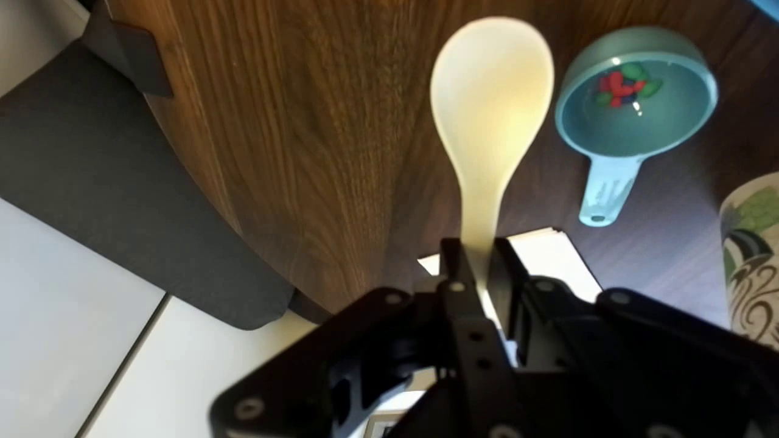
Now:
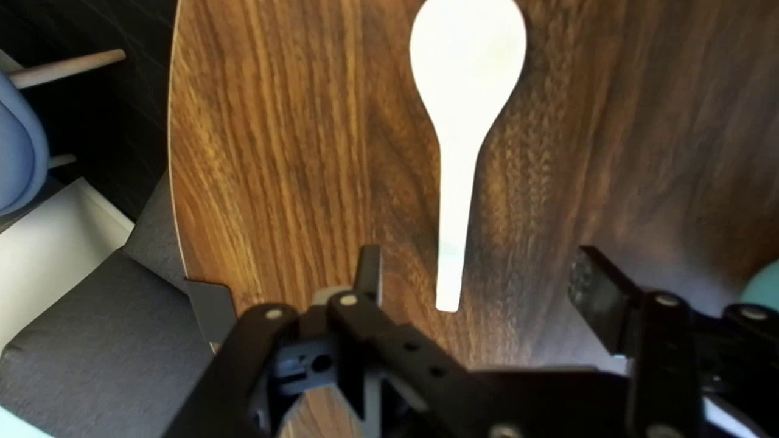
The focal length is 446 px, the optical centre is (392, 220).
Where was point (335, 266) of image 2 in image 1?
[245, 19]
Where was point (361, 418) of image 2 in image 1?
on the gripper
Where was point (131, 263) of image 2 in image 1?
[93, 59]
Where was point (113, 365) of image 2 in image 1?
[82, 156]
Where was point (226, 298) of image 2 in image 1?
[151, 45]
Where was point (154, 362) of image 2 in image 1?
[123, 159]
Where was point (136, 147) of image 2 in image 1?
out of view
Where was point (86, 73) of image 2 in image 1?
out of view
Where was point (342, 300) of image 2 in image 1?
on the gripper
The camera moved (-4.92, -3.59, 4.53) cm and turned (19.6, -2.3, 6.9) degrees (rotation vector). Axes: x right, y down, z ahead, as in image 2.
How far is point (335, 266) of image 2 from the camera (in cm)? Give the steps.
Match in image 1: (245, 19)
Lens distortion: small
With the camera's turn undone = (245, 19) rotated by (-19.6, 2.3, -6.9) degrees = (263, 200)
Parallax in x = 263 - 335 = -72 px
Pixels from centre = 263 - 392 = -129 px
Depth = (focal length × move right - pixels from centre × move ahead) / parallax = (446 × (-4.92) - (-129) × 4.53) / (-72) = (-2194.32 - (-584.37)) / (-72) = -1609.95 / (-72) = 22.4 cm
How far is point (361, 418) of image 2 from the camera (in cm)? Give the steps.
Match in image 1: it moves with the camera, so can't triangulate
Depth by eye ≈ 10.9 cm
